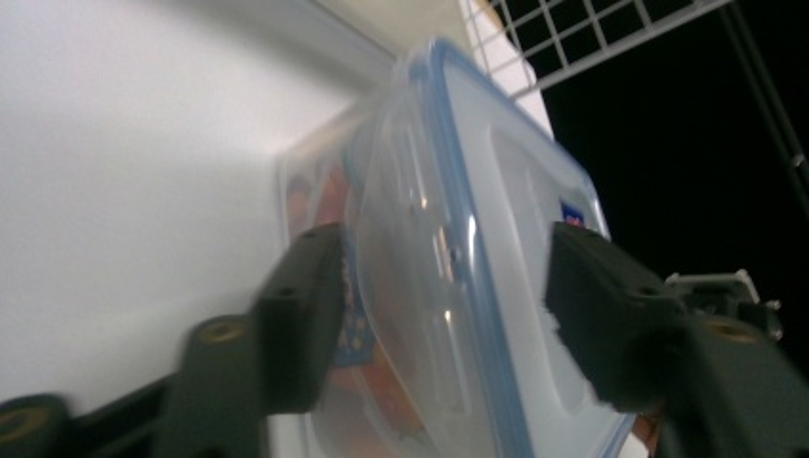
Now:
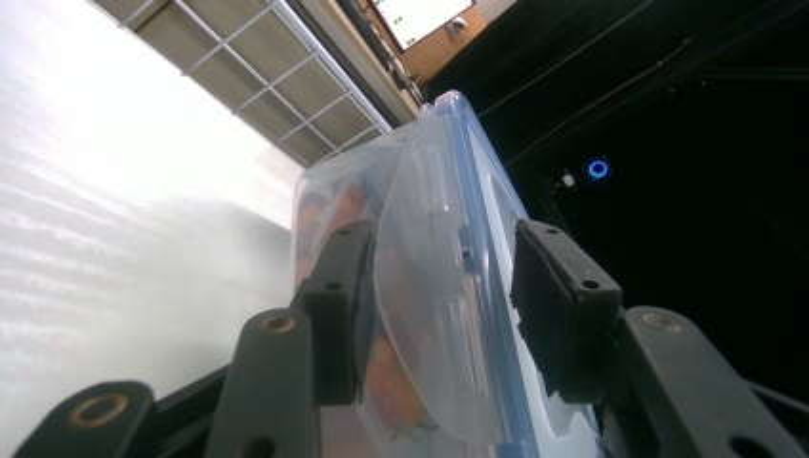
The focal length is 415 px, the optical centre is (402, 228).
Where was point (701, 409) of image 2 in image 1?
on the gripper
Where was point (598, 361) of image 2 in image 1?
on the gripper
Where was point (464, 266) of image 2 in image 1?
moved
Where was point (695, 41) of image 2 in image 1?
out of view
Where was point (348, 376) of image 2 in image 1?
on the gripper
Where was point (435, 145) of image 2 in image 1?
moved
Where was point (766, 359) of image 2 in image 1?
out of view
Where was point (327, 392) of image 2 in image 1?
on the gripper
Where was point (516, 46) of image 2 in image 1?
out of view
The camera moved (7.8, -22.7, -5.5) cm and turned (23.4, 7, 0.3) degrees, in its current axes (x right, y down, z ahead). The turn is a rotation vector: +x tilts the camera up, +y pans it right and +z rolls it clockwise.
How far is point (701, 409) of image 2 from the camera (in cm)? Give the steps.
Match in image 1: it moves with the camera, so can't triangulate
Depth ≈ 5.4 cm
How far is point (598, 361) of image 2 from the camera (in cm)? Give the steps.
Match in image 1: it moves with the camera, so can't triangulate
Depth ≈ 7.7 cm
